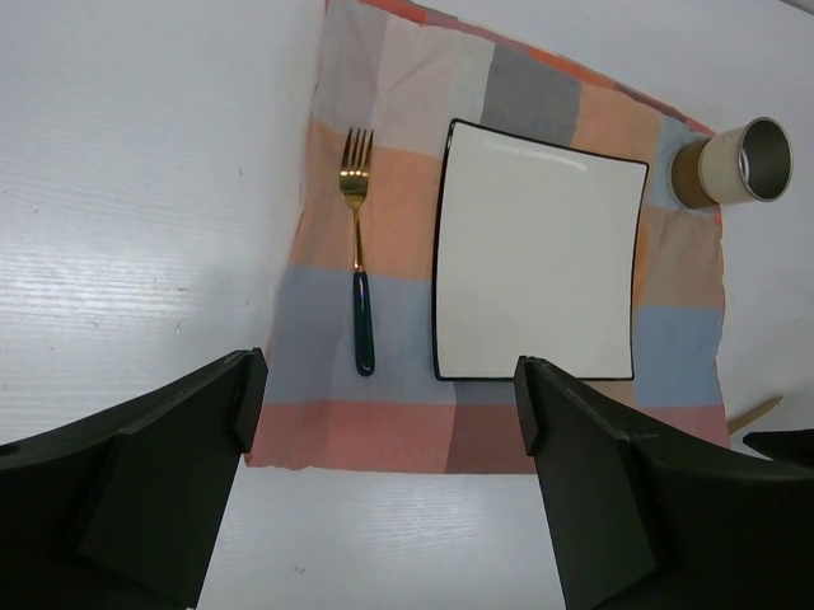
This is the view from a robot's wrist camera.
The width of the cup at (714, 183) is 6.6 centimetres.
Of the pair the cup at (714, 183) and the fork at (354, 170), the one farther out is the cup.
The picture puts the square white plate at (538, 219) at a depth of 44.5 centimetres.
